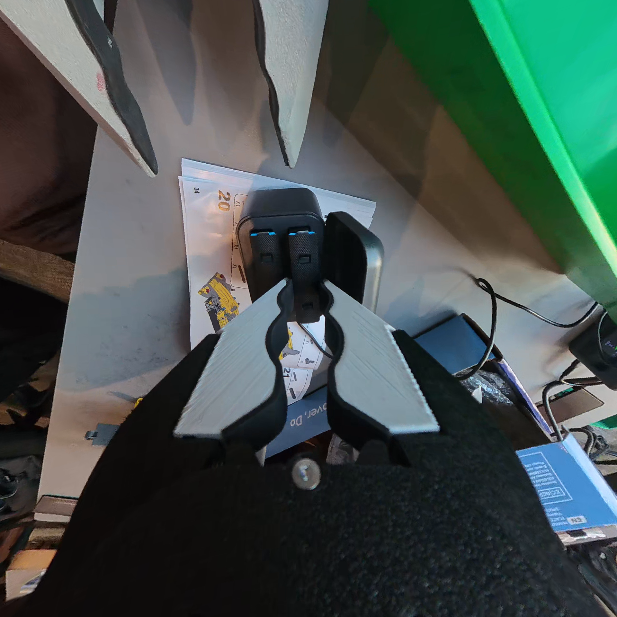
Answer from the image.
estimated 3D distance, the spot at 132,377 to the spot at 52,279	101 cm
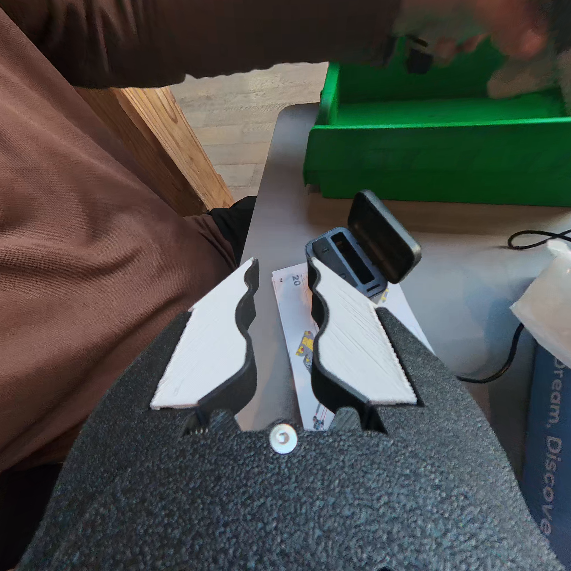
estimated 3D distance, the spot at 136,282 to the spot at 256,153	134 cm
